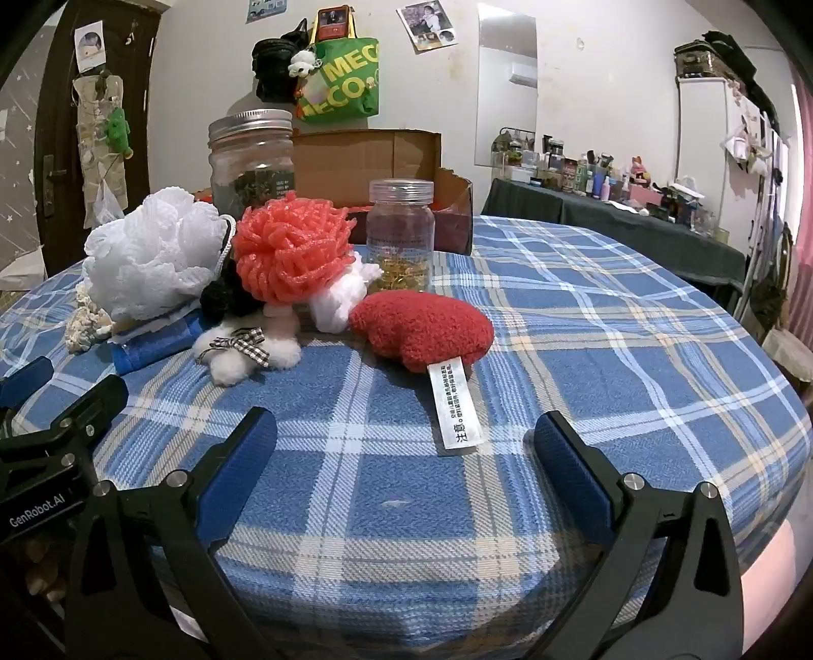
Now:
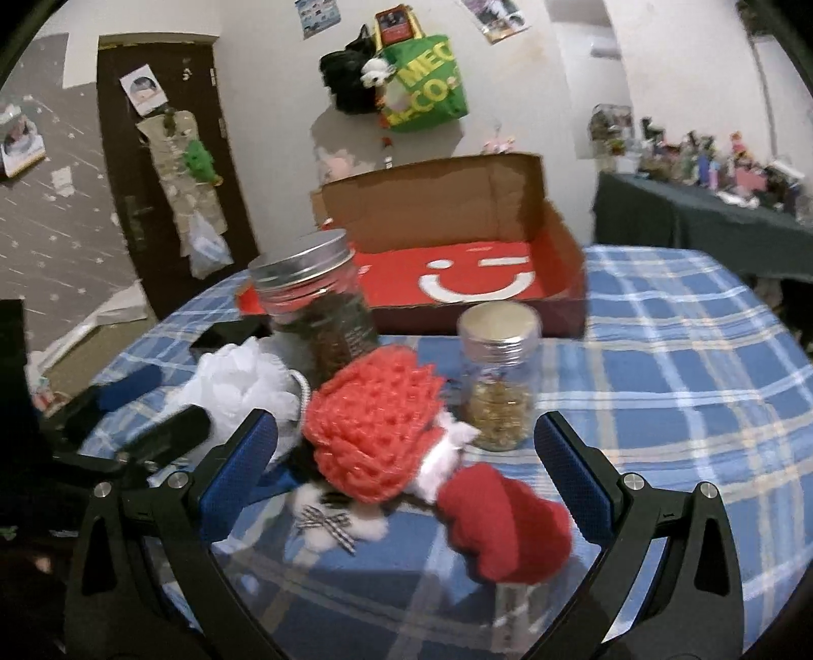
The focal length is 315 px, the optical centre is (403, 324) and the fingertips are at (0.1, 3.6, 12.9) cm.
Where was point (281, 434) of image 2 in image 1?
[203, 265]
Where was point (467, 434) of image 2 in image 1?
[374, 270]
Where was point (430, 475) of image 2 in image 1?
[341, 296]
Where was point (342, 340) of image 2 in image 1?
[272, 189]
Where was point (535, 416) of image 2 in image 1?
[431, 287]
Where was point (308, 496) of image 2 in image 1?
[219, 334]
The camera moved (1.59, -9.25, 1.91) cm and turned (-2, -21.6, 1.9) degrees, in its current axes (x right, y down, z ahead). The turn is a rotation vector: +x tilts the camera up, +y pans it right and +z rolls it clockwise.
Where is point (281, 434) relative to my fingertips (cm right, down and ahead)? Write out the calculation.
Match in image 1: (203, 265)
Lens distortion: too large to triangulate
Depth ≈ 14.5 cm
Right of the camera ≈ -6.2 cm
Down from the camera ≈ 5.7 cm
Offset = (right, down, depth) - fingertips = (-6.2, 5.7, 14.5) - (0.1, 3.6, 12.9) = (-6.3, 2.1, 1.6) cm
Between the fingers? no
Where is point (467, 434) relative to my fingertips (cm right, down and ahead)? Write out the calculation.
Match in image 1: (374, 270)
Lens distortion: small
Corrected for the turn = (374, 270) rotated by (2, 21.6, -1.9) degrees = (493, 255)
Shift in y = 255 - 434 = -179 px
Pixels from centre = 255 - 324 = -69 px
Depth = (focal length * move down - pixels from centre * move ahead) / shift = (315 * (-9.25) - (-69) * 1.91) / (-179) = (-2913.75 - (-131.79)) / (-179) = -2781.96 / (-179) = 15.5 cm
Right of the camera ≈ 3.3 cm
Down from the camera ≈ 5.8 cm
Offset = (right, down, depth) - fingertips = (3.3, 5.8, 15.5) - (0.1, 3.6, 12.9) = (3.2, 2.2, 2.6) cm
Between the fingers? no
